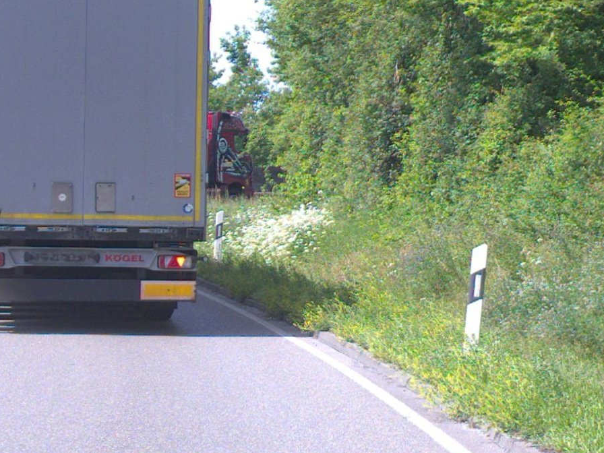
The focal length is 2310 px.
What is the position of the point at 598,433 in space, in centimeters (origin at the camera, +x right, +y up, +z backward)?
(171, -119, -1333)

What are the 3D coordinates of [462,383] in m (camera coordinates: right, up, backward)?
(1.10, -1.07, -15.79)

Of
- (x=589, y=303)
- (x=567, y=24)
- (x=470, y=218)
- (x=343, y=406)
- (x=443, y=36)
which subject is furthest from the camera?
(x=443, y=36)

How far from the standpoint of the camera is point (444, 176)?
39234 mm

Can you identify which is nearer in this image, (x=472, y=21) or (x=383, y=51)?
(x=472, y=21)

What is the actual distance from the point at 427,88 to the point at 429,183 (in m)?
2.79

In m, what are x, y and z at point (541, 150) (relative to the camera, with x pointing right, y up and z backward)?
(3.49, 1.09, -33.58)

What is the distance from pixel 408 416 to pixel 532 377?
0.94 meters

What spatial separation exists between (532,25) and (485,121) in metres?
1.79

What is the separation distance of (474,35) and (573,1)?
528 centimetres

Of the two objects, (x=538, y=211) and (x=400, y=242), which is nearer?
(x=538, y=211)

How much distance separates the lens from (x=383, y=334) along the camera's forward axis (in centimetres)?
2111

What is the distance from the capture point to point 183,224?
2338 centimetres

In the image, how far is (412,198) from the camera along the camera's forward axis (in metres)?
42.0

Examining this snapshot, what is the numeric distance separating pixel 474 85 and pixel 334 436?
80.8 ft

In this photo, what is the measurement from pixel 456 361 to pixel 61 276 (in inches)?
279

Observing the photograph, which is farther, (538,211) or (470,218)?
(470,218)

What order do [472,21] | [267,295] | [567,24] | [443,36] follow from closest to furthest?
[267,295]
[567,24]
[472,21]
[443,36]

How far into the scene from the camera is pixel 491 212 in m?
34.7

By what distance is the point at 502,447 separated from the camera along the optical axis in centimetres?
1416

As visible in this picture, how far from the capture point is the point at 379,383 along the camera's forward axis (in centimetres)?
1874

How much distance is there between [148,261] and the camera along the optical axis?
23.4 meters

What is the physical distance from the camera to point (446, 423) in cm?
1558
